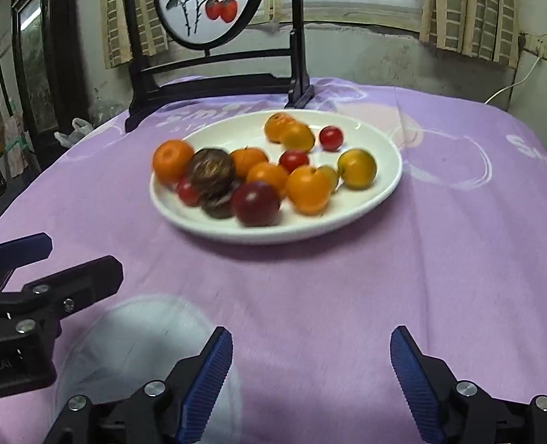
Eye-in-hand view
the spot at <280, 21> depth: 90 cm
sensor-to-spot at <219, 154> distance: 25 cm
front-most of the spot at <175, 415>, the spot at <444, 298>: the spot at <175, 415>
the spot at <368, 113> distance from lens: 40 cm
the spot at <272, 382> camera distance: 15 cm
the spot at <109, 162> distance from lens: 41 cm
